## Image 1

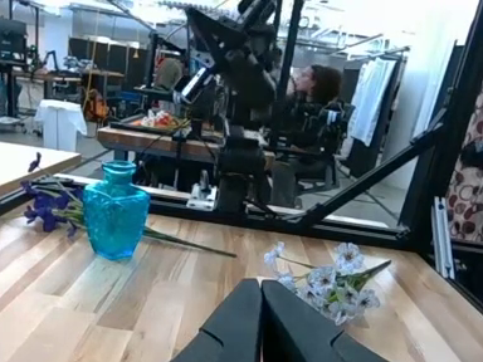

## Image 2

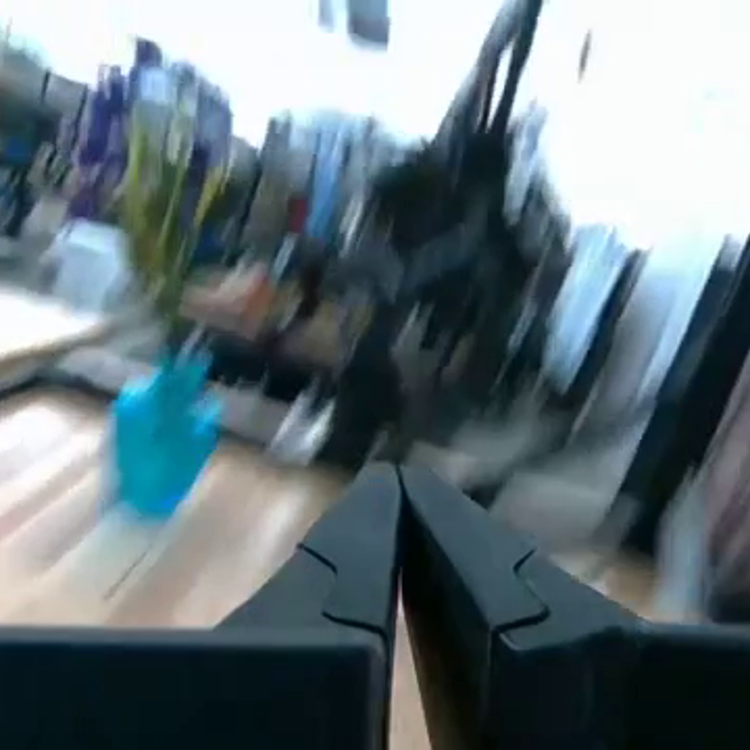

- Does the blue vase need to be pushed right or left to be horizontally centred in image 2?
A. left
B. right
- B. right
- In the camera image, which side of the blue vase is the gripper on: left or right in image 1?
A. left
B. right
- B. right
